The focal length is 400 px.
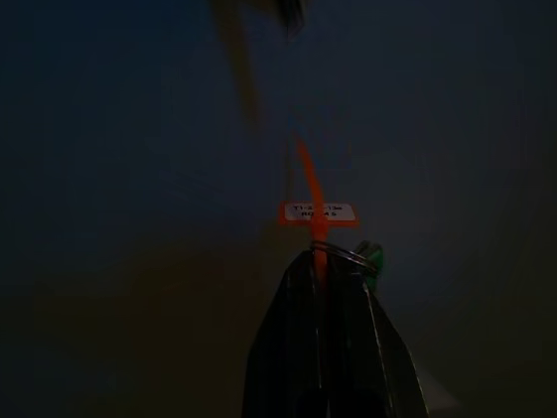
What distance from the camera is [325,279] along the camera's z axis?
0.097 metres

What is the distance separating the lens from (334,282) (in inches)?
3.58

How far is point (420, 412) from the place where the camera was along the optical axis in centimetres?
6.4

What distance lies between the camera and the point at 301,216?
4.28 inches

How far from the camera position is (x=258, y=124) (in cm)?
11.2

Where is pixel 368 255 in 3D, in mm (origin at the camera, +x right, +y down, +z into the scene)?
(26, 13, 113)

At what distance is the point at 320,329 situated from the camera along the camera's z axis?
0.265 feet

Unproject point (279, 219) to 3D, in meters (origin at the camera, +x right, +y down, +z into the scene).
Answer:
(0.000, 0.003, 0.108)

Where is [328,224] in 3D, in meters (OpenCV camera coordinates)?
(0.014, 0.004, 0.110)

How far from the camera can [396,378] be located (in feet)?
0.226

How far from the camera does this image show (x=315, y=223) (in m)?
0.109

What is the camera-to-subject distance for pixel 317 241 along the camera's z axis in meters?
0.108
